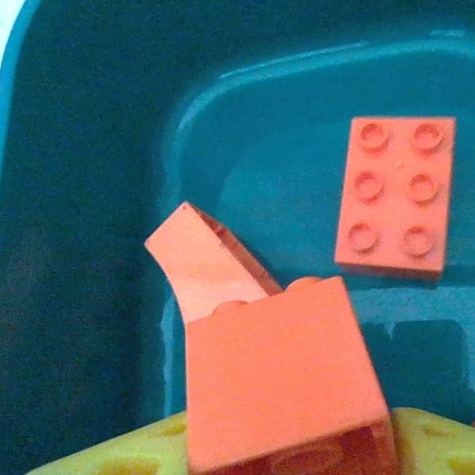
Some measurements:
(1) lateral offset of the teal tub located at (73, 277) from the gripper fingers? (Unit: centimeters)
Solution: left 7.1
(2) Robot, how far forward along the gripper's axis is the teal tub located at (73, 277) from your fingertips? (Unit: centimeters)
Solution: 4.9
